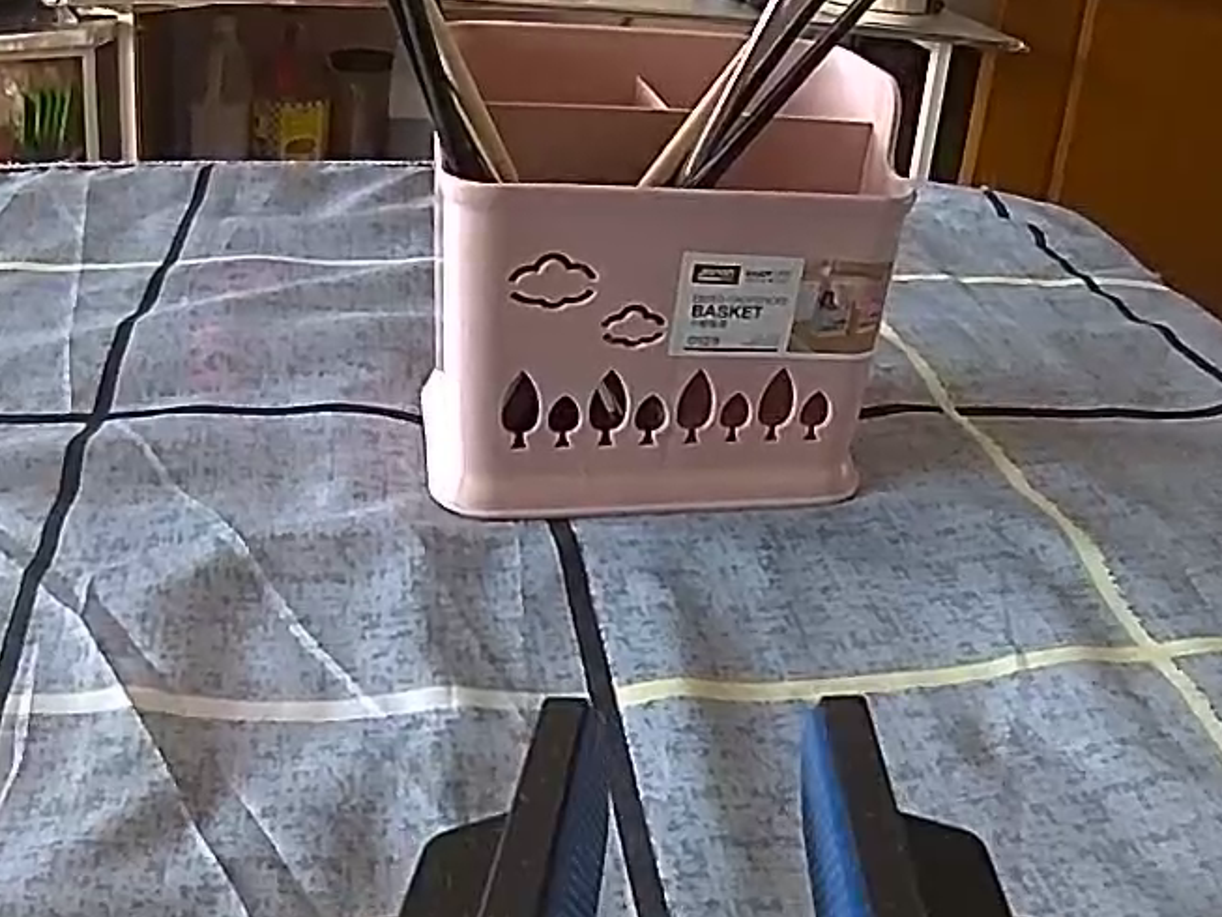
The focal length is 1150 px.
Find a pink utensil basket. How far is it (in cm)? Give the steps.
Pixel: (629, 345)
Edge pixels: (439, 262), (887, 289)
Span in pixels = √((887 − 439)² + (289 − 262)²) = 449 px
Actual span ≈ 14.0 cm
Distance = focal length × actual span / span in pixels = 1150 × 14.0 / 449 = 35.9 cm
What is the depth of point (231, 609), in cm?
29.8
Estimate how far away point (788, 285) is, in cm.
35.4
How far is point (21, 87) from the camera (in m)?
1.177
